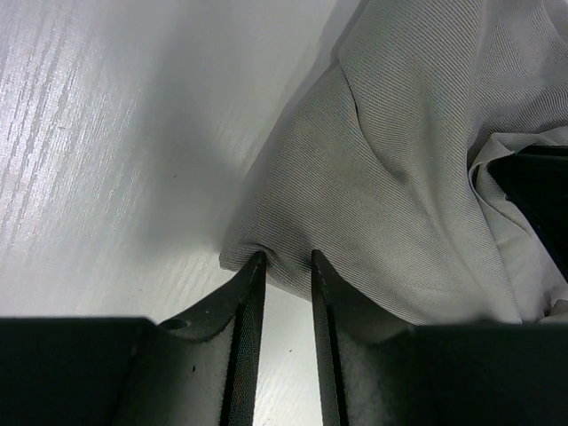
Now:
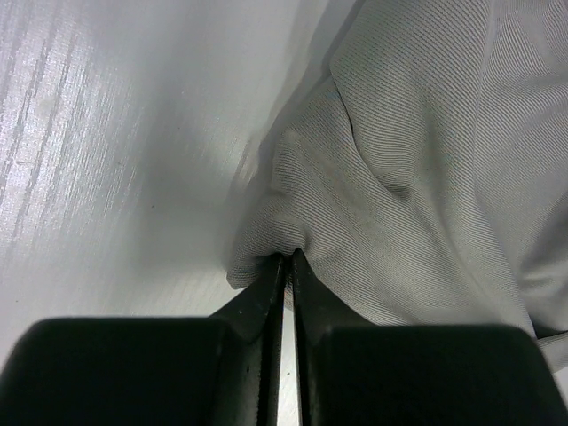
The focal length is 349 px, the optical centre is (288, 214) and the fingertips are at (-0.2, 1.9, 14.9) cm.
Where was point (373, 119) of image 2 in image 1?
[377, 103]
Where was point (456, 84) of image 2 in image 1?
[451, 74]
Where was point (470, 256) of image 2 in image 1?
[462, 241]
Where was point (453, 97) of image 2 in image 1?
[447, 85]
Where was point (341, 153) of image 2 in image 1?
[345, 135]
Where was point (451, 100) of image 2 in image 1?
[446, 88]
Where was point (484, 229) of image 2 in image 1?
[475, 214]
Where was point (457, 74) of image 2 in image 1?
[452, 65]
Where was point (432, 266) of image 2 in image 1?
[426, 249]
